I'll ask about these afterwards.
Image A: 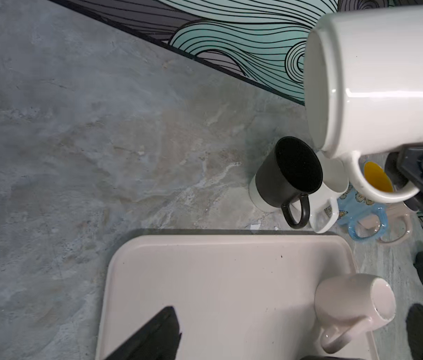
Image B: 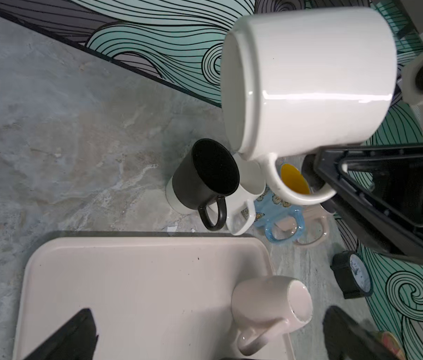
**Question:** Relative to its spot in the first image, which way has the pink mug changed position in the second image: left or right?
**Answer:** left

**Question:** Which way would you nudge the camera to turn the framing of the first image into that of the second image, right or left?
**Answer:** right

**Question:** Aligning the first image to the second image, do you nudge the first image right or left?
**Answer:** left

